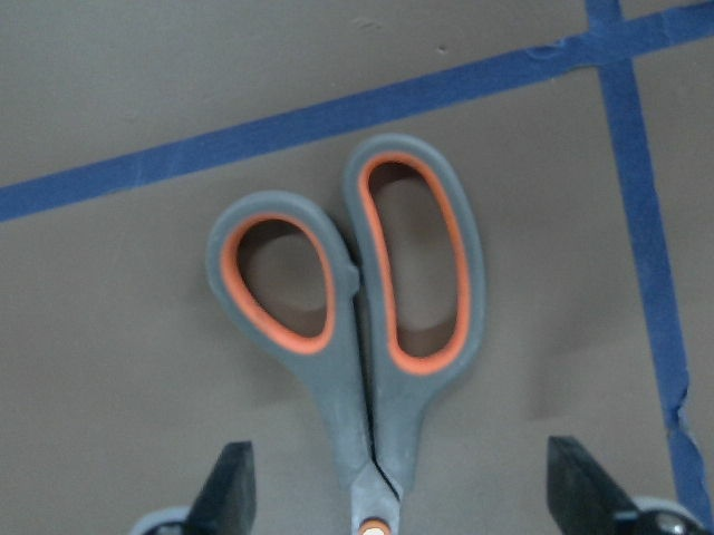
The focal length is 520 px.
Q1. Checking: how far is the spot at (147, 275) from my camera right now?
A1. 159 millimeters.

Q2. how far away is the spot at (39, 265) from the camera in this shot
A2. 160 millimeters.

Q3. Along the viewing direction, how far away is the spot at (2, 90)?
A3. 153 millimeters.

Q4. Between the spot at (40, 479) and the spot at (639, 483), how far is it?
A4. 193 millimeters.

